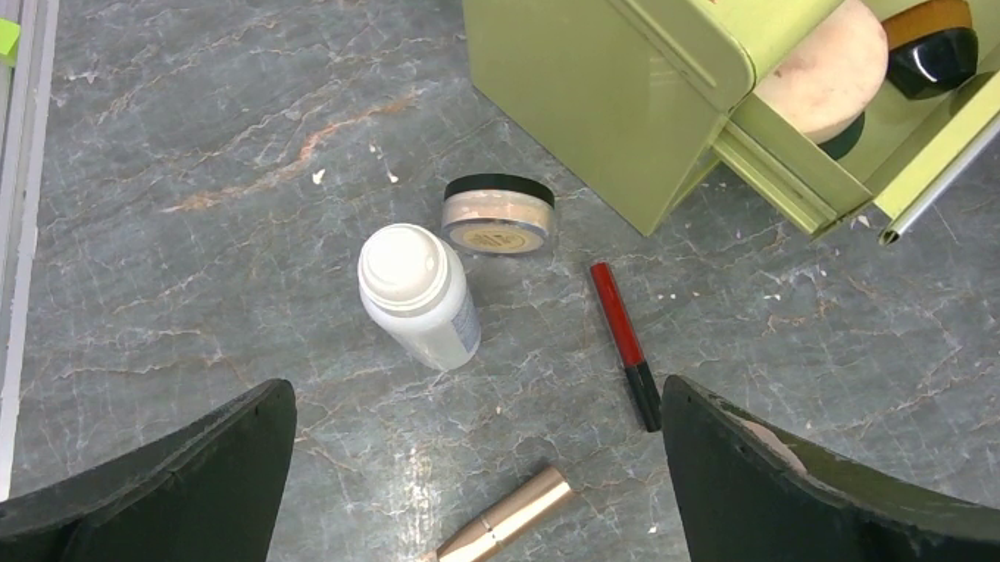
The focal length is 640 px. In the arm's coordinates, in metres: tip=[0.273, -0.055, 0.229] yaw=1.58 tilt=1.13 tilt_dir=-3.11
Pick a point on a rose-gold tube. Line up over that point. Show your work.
Rose-gold tube: pixel (505, 521)
Where the gripper would land: (500, 442)
Error right in the picture ≈ 0.003 m
Error up in the picture ≈ -0.042 m
Picture right, in the arm's axes = (cos(yaw), sin(yaw)) = (cos(1.58), sin(1.58)) = (-0.009, 1.000)
Picture up, in the arm's axes = (-sin(yaw), cos(yaw)) = (-1.000, -0.009)
Move = error right × picture right + error up × picture up = 0.003 × (-0.009, 1.000) + (-0.042) × (-1.000, -0.009) = (0.042, 0.003) m
New position = tip + move = (0.273, -0.055) + (0.042, 0.003) = (0.315, -0.052) m
Length of the move = √(0.042² + 0.003²) = 0.042 m
Lined up already (within 0.02 m)? 0.042 ≥ 0.02, so no
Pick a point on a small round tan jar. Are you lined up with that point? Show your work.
Small round tan jar: pixel (500, 214)
Where the gripper would land: (500, 442)
Error right in the picture ≈ 0.003 m
Error up in the picture ≈ 0.111 m
Picture right, in the arm's axes = (cos(yaw), sin(yaw)) = (cos(1.58), sin(1.58)) = (-0.009, 1.000)
Picture up, in the arm's axes = (-sin(yaw), cos(yaw)) = (-1.000, -0.009)
Move = error right × picture right + error up × picture up = 0.003 × (-0.009, 1.000) + 0.111 × (-1.000, -0.009) = (-0.111, 0.002) m
New position = tip + move = (0.273, -0.055) + (-0.111, 0.002) = (0.162, -0.053) m
Length of the move = √((-0.111)² + 0.002²) = 0.111 m
Lined up (within 0.02 m)? 0.111 ≥ 0.02, so no
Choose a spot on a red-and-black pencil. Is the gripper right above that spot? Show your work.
Red-and-black pencil: pixel (622, 344)
Where the gripper would land: (500, 442)
Error right in the picture ≈ 0.069 m
Error up in the picture ≈ 0.052 m
Picture right, in the arm's axes = (cos(yaw), sin(yaw)) = (cos(1.58), sin(1.58)) = (-0.009, 1.000)
Picture up, in the arm's axes = (-sin(yaw), cos(yaw)) = (-1.000, -0.009)
Move = error right × picture right + error up × picture up = 0.069 × (-0.009, 1.000) + 0.052 × (-1.000, -0.009) = (-0.053, 0.069) m
New position = tip + move = (0.273, -0.055) + (-0.053, 0.069) = (0.220, 0.014) m
Length of the move = √((-0.053)² + 0.069²) = 0.087 m
Lined up (within 0.02 m)? 0.087 ≥ 0.02, so no
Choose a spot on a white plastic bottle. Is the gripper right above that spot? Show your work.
White plastic bottle: pixel (416, 296)
Where the gripper would land: (500, 442)
Error right in the picture ≈ -0.027 m
Error up in the picture ≈ 0.045 m
Picture right, in the arm's axes = (cos(yaw), sin(yaw)) = (cos(1.58), sin(1.58)) = (-0.009, 1.000)
Picture up, in the arm's axes = (-sin(yaw), cos(yaw)) = (-1.000, -0.009)
Move = error right × picture right + error up × picture up = -0.027 × (-0.009, 1.000) + 0.045 × (-1.000, -0.009) = (-0.045, -0.027) m
New position = tip + move = (0.273, -0.055) + (-0.045, -0.027) = (0.228, -0.082) m
Length of the move = √((-0.045)² + (-0.027)²) = 0.052 m
Lined up (within 0.02 m)? 0.052 ≥ 0.02, so no
